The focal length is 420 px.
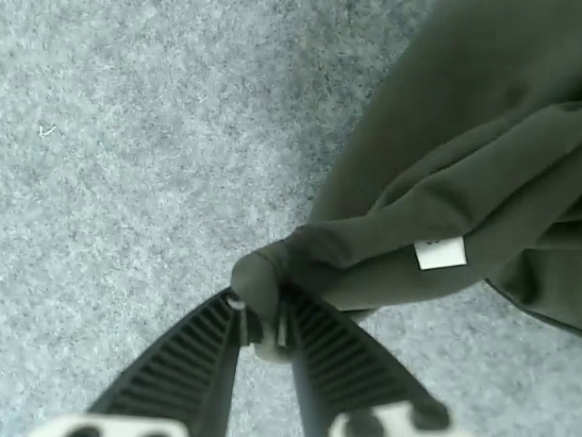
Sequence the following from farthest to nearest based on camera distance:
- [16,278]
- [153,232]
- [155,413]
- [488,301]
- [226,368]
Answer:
[16,278] > [153,232] > [488,301] > [226,368] > [155,413]

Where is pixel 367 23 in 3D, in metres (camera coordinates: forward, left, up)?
(0.170, -0.031, 0.078)

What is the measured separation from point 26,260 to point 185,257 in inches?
3.72

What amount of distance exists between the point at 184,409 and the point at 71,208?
16.9cm

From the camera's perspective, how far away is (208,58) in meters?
0.187

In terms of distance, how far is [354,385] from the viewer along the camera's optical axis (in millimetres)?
88

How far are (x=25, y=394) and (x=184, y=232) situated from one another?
150mm

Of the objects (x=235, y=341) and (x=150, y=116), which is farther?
(x=150, y=116)

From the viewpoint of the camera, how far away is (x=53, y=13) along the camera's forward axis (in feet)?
0.649

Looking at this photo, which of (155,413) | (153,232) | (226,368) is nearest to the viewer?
(155,413)

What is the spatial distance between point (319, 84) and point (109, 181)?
11.2 cm

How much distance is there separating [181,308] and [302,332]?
0.125 m

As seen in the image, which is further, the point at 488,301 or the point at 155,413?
the point at 488,301

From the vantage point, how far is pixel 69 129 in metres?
0.209

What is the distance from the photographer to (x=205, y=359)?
96 mm

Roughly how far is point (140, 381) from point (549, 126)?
120 mm

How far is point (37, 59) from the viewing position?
205 millimetres

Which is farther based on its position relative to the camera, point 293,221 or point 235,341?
point 293,221

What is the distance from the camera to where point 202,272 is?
0.208 meters

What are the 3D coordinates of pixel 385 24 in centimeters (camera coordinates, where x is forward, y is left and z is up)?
(16.9, -3.7, 7.7)

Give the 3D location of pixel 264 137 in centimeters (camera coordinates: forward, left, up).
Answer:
(18.9, 1.2, 3.6)

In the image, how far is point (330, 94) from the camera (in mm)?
179

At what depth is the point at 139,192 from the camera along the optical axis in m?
0.207
